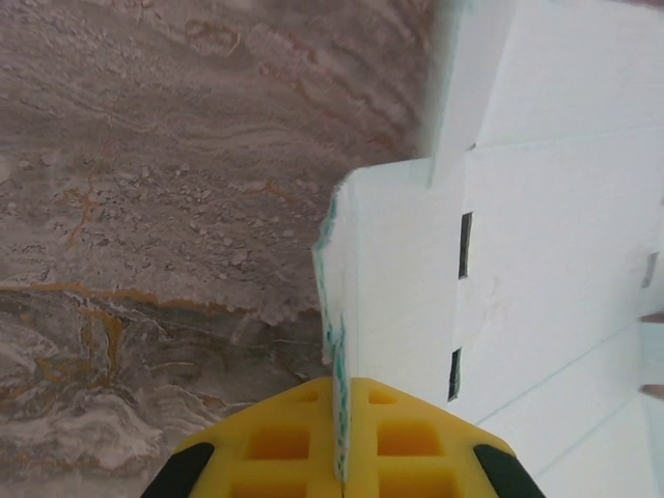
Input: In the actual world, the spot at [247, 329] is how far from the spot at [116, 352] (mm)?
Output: Approximately 44 millimeters.
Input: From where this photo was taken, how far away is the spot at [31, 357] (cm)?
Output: 12.4 centimeters from the camera.
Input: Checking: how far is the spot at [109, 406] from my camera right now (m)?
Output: About 0.130 meters.
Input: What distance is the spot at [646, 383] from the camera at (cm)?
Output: 22.2 centimeters or so.
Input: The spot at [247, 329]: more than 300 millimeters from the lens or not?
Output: no
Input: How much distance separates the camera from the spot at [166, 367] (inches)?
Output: That's 5.5 inches.
